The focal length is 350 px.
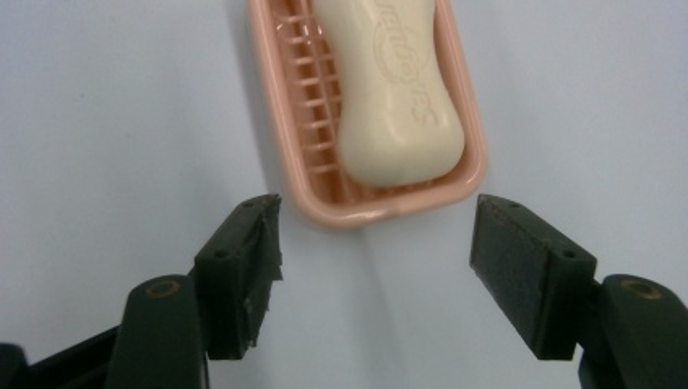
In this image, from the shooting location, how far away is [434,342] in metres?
0.172

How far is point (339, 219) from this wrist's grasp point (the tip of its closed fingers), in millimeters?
31

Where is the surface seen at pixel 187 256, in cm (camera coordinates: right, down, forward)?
(-6.9, 2.8, 15.5)

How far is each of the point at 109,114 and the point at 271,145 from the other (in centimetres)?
7.1

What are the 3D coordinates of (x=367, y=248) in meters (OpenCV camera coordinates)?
(0.011, 0.026, 0.168)

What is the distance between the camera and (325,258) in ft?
0.540

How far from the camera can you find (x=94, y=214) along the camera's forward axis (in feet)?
0.492

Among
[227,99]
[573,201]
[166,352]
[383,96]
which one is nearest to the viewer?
[166,352]

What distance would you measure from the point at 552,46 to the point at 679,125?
0.291ft

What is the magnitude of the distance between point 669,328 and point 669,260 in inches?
7.46

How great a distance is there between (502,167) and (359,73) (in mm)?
94

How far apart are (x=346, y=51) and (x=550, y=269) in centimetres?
10.5

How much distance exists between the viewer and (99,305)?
149 millimetres

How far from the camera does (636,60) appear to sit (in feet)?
0.644

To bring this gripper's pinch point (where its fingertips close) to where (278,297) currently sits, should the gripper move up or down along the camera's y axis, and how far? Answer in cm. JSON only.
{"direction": "down", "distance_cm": 4.1}

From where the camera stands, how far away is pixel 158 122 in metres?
0.155

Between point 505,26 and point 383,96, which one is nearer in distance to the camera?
point 383,96

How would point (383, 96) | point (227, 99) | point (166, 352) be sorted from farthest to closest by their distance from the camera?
point (227, 99) > point (383, 96) > point (166, 352)

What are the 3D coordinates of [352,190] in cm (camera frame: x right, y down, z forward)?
(0.4, -0.2, 15.2)

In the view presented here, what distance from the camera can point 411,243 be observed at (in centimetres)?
17.1

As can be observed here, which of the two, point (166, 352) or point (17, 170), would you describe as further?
point (17, 170)

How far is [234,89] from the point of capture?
0.161 metres

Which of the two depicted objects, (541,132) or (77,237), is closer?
(77,237)

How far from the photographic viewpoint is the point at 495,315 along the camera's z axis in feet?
0.581

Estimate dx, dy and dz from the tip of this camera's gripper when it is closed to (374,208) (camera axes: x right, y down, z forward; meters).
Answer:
(0.004, -0.001, 0.031)

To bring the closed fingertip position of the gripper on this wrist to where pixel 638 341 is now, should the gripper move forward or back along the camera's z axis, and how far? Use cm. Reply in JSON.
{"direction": "back", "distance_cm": 5.9}
